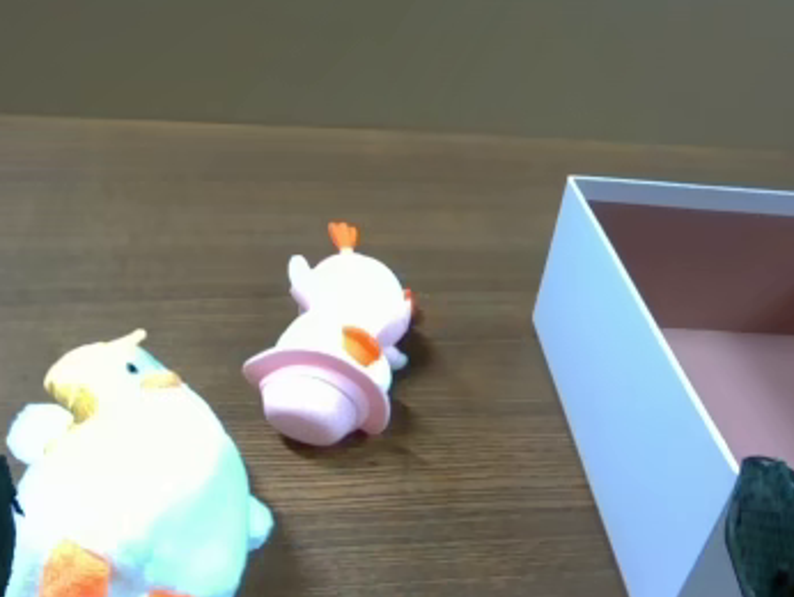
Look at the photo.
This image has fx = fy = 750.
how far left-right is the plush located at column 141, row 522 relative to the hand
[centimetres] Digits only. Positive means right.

-6.6

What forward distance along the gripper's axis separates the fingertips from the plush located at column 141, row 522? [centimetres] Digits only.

8.1

